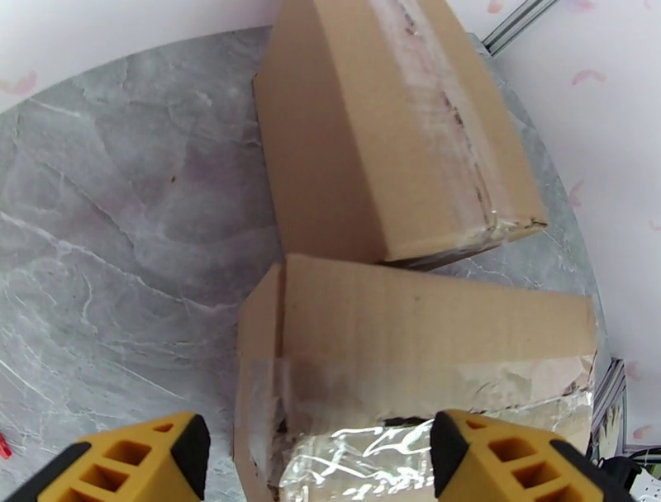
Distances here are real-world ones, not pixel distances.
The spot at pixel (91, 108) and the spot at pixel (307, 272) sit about 30cm from each other.
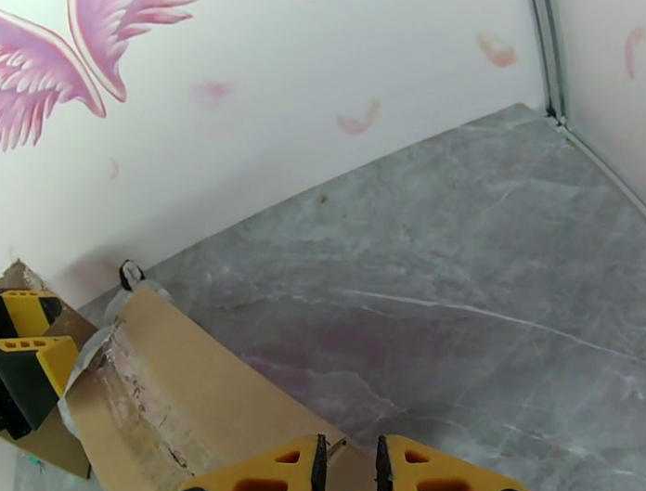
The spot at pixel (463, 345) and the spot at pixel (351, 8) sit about 41cm from each other.
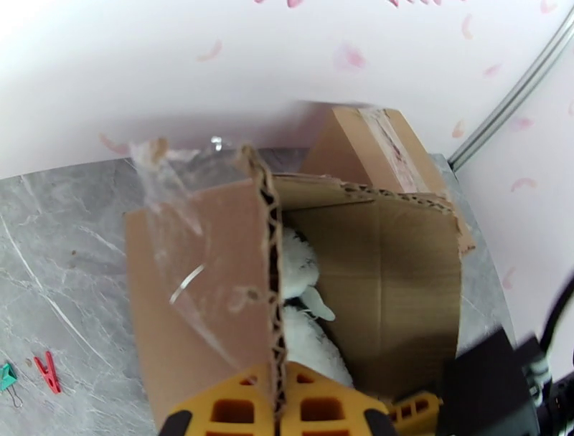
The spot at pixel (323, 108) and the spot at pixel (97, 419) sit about 56cm from each other.
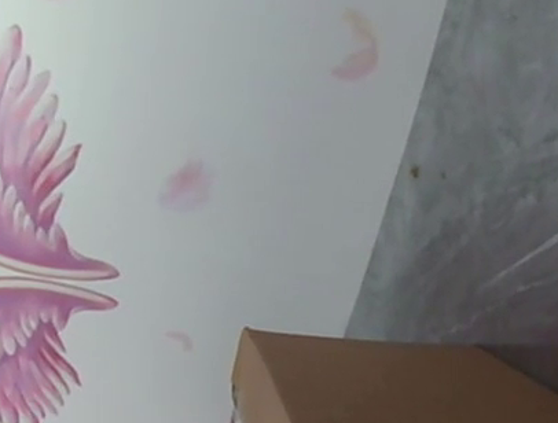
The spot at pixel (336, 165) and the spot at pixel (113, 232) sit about 23cm from each other.
